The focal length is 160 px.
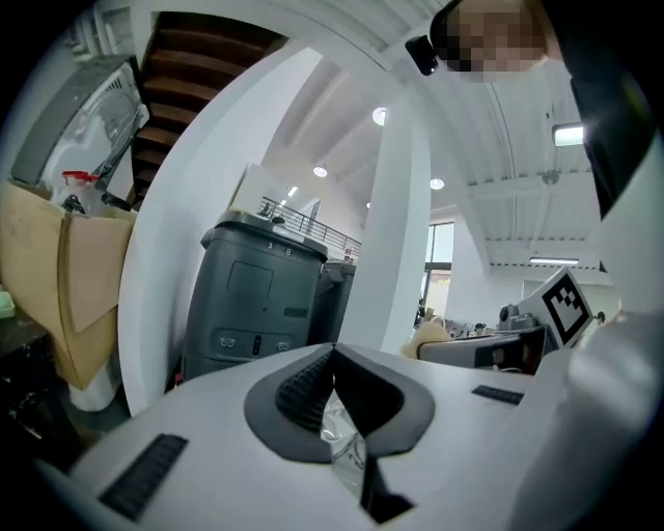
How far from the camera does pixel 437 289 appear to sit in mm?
4877

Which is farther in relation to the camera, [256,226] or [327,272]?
[327,272]

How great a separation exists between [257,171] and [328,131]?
126.11 inches

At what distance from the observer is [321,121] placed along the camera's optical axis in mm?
3086

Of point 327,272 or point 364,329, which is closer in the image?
point 364,329

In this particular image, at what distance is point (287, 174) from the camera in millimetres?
4453

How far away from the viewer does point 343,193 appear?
5529mm

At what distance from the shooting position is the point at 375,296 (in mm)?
603

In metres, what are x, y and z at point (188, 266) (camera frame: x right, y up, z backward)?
(-0.801, 0.011, -0.696)

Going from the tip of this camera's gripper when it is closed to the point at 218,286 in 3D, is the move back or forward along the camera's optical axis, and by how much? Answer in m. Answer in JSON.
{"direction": "forward", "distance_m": 0.384}

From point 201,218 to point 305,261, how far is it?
0.649 m

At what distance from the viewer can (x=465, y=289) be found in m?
4.081

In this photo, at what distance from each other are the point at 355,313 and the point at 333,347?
0.593 m

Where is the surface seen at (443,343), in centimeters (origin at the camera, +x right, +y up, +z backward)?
(11.1, -7.6, -12.8)

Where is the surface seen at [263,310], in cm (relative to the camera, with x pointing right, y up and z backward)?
(-27.2, -16.9, -57.9)

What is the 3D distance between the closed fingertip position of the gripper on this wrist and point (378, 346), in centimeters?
49.7

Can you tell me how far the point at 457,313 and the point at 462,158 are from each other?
461.9 centimetres

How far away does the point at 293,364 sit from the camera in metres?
0.076

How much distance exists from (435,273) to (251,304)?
6.094 m

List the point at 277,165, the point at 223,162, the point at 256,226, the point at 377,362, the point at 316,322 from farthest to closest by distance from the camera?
the point at 277,165 → the point at 316,322 → the point at 223,162 → the point at 256,226 → the point at 377,362

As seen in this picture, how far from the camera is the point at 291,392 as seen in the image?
0.207 ft

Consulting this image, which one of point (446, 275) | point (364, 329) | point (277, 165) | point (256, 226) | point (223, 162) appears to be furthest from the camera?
point (446, 275)

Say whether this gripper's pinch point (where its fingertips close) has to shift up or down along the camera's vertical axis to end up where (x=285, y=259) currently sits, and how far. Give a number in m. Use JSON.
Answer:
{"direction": "up", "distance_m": 0.087}

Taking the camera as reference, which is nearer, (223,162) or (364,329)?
(364,329)

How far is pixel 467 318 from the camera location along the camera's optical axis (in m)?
3.806

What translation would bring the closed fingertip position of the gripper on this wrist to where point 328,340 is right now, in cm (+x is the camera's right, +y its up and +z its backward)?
(-3.1, -42.6, -86.6)

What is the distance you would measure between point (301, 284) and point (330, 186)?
5.440 metres
